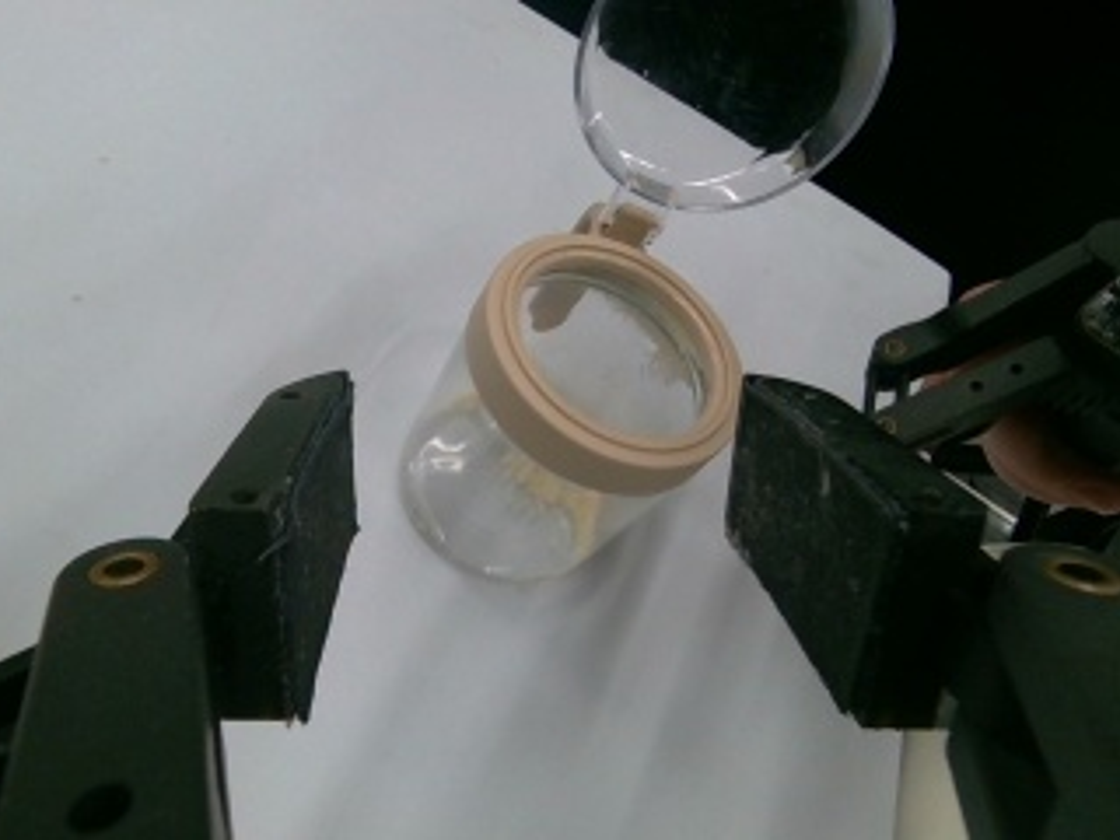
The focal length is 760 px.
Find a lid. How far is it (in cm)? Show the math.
Location: (733, 89)
Endpoints: (579, 105), (873, 105)
Apparent span = 873 − 579 = 294 px
Actual span ≈ 7.8 cm
Distance from the camera = focal length × actual span / apparent span = 760 × 7.8 / 294 = 20.2 cm
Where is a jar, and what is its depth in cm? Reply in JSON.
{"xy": [568, 435], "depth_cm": 18.9}
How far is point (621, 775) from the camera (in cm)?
24.4
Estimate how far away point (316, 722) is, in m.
0.222
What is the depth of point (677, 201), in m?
0.227
